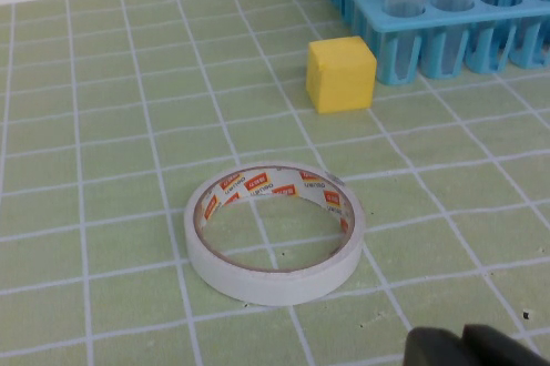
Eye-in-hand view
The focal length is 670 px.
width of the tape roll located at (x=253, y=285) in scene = 9.1 centimetres
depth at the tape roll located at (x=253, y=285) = 33.1 centimetres
